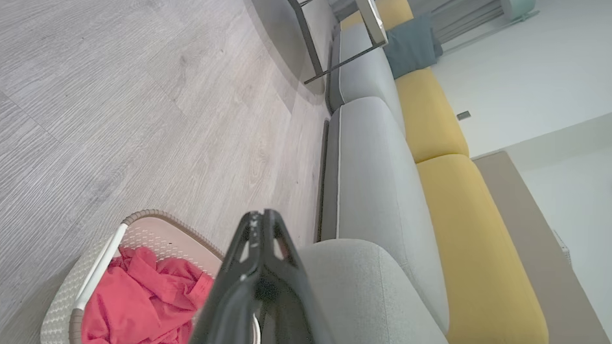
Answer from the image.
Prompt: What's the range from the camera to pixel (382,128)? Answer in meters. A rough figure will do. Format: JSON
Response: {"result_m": 1.5}

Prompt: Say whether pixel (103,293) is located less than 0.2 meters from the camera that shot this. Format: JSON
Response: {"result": false}

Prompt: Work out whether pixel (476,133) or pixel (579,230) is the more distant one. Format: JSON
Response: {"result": "pixel (476,133)"}

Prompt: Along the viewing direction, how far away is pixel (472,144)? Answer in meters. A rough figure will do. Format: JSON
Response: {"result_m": 2.7}

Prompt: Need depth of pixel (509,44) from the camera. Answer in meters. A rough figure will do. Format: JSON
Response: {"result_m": 3.5}

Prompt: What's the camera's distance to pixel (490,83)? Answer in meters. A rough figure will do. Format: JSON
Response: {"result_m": 3.1}

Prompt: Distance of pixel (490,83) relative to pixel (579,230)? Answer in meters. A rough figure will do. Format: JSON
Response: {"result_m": 1.5}

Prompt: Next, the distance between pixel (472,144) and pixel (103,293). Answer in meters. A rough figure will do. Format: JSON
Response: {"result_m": 2.8}

